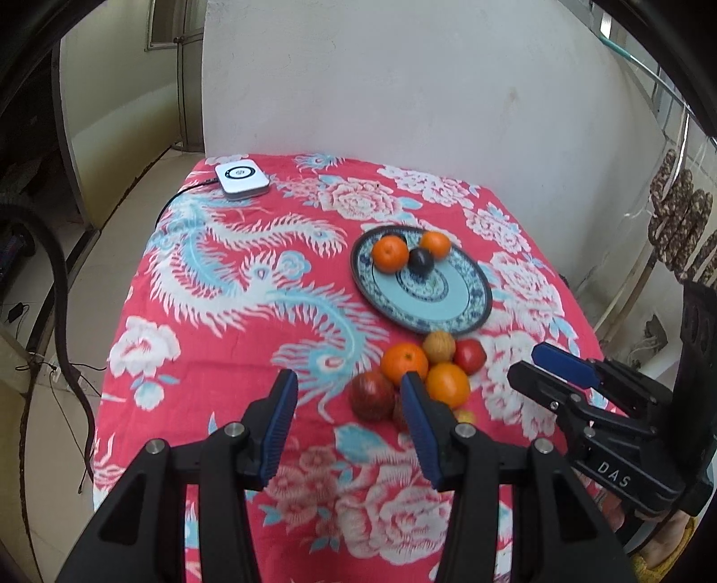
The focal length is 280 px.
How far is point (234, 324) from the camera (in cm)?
20.2
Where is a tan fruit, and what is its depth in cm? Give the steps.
Position in the image: (439, 345)
Edges: (436, 331), (442, 362)
Apparent size = √((442 − 436)² + (362 − 331)²) = 32 px
True size ≈ 2.3 cm
Distance from the camera = focal length × true size / apparent size = 280 × 2.3 / 32 = 20.1 cm
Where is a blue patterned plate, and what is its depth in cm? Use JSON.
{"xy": [451, 300], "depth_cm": 25.3}
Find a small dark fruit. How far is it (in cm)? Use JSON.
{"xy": [421, 262], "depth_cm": 25.6}
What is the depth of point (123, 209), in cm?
110.6
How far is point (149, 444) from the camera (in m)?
0.062
